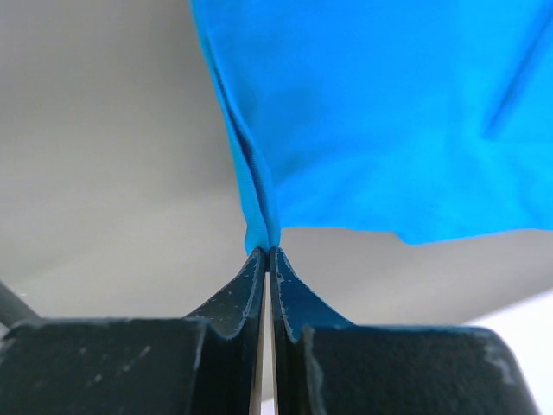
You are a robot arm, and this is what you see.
Looking at this photo, what's the depth of pixel (545, 197)? [mm] Just the number.
242
Checking: how far is pixel (229, 36) from pixel (68, 373)? [mm] Just the number.
150
What is the depth value of pixel (59, 93)? [mm] Just the number.
146
distance from pixel (536, 92) to pixel (59, 93)? [mm] Just the number.
254
what depth is pixel (536, 92) at
[mm] Just the number.
197
Is pixel (232, 175) more remote from the camera than pixel (549, 248)? (yes/no)
no
Range to pixel (229, 36)? [mm] Just the number.
149
